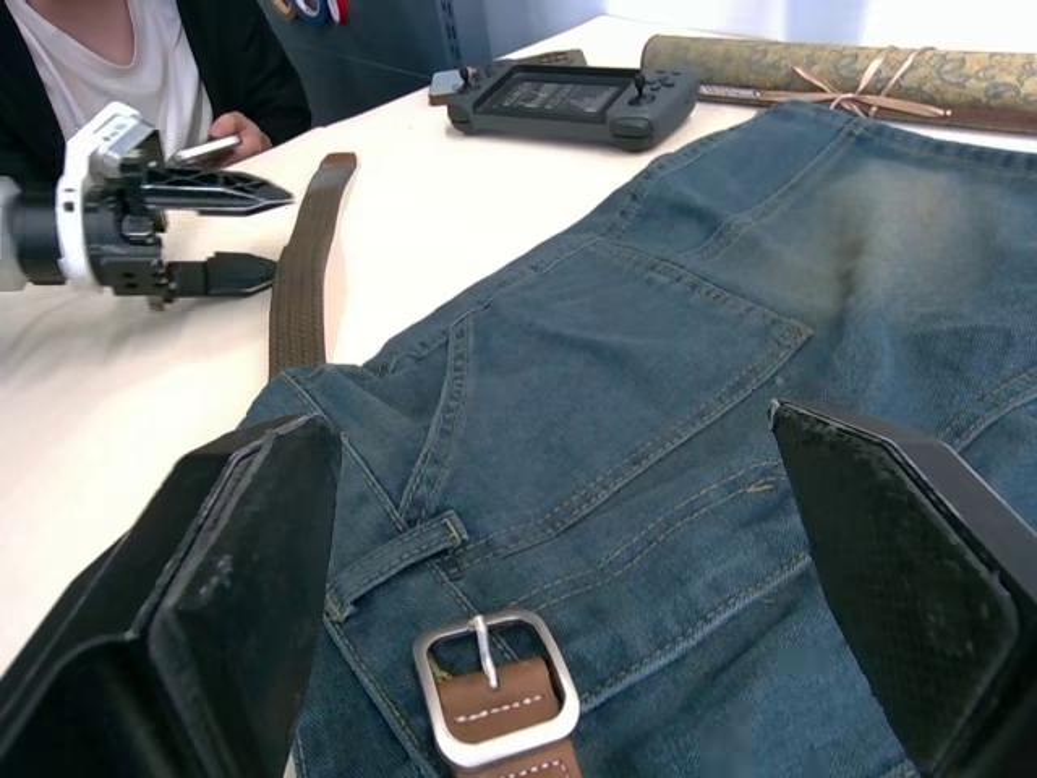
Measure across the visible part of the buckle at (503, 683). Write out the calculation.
Physical size ≈ 4.1 cm
Endpoints: (428, 708), (564, 664)
Size in pixels = √((564 − 428)² + (708 − 664)²) = 143 px
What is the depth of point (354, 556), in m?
0.225
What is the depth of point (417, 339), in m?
0.343
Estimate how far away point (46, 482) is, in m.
0.318
